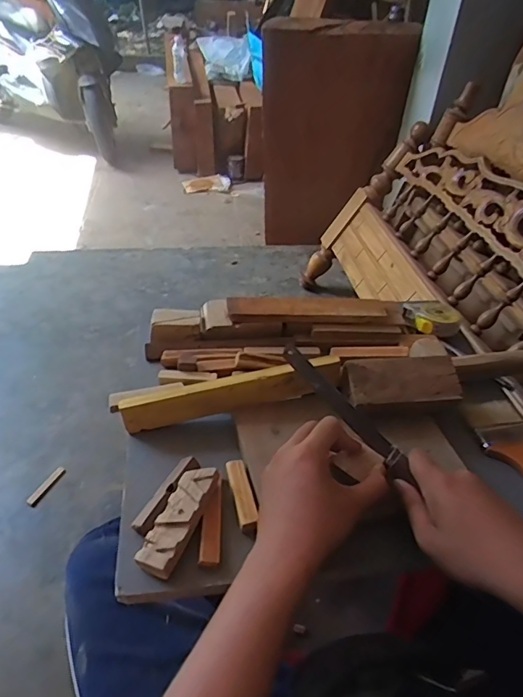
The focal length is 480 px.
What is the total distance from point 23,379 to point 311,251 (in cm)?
118.2

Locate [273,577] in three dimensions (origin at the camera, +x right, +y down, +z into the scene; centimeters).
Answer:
(0.9, 17.0, 35.6)

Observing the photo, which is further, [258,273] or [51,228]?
[51,228]

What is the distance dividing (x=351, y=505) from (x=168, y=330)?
33.5 centimetres

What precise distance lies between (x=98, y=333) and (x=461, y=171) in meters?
1.107

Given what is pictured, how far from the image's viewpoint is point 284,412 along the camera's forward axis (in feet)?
1.765

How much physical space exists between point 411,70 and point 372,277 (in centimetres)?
77.4

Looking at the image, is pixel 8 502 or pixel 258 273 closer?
pixel 8 502

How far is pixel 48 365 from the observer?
1376 millimetres

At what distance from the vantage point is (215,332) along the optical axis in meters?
0.631

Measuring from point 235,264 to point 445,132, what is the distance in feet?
2.772

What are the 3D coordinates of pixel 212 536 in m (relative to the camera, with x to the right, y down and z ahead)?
(-0.044, 0.169, 0.431)

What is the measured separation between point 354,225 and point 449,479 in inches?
49.29

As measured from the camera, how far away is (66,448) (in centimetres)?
114.6

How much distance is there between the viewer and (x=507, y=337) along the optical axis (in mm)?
1059

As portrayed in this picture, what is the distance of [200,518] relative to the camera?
17.31 inches

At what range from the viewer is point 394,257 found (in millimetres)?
1302

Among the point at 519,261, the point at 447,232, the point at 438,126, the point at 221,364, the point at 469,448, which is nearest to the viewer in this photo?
the point at 469,448

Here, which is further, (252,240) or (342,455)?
(252,240)

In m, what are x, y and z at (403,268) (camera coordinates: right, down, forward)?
(0.368, -0.207, 1.240)

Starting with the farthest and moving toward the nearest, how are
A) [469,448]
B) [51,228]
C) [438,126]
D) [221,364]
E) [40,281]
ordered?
[51,228], [40,281], [438,126], [221,364], [469,448]

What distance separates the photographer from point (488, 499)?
1.255 feet

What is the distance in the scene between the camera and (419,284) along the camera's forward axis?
3.906 ft
